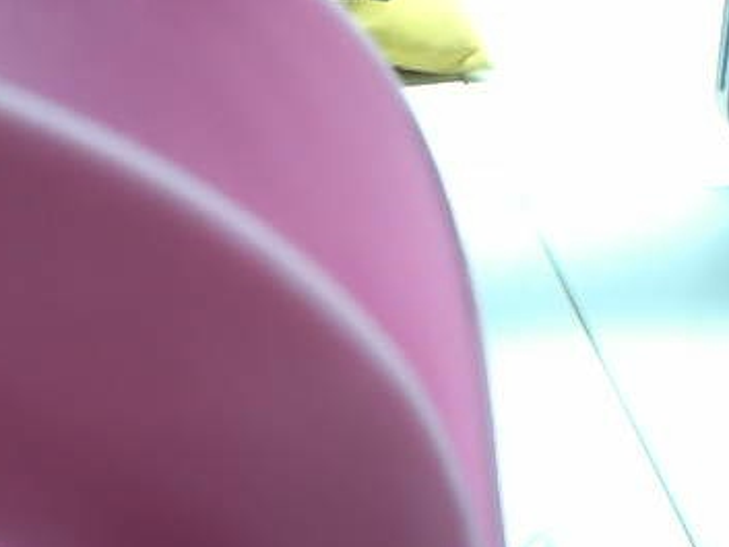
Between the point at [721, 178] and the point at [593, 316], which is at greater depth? the point at [721, 178]
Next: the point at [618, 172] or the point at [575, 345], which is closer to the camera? the point at [575, 345]
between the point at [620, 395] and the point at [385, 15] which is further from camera the point at [385, 15]
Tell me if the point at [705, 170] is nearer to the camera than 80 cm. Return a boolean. true
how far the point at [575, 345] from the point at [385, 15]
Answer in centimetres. 33.4 cm
